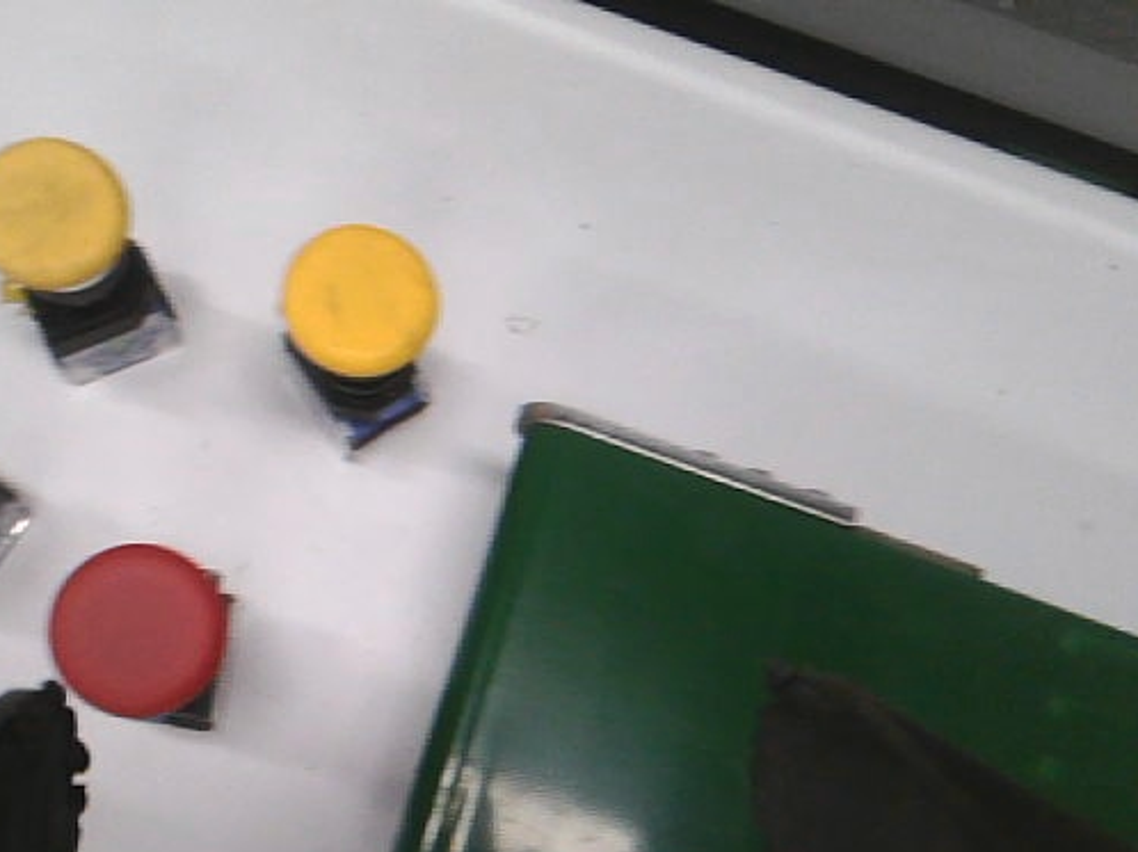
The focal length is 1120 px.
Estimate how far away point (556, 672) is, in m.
0.253
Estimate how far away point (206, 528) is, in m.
0.324
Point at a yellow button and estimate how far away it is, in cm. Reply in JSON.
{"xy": [359, 295], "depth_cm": 26.5}
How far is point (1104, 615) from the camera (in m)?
0.335
